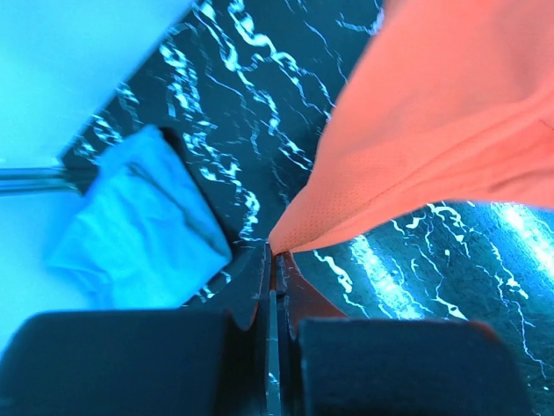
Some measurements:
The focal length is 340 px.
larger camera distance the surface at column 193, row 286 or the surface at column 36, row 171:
surface at column 36, row 171
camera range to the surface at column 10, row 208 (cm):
50.6
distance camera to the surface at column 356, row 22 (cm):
38.7
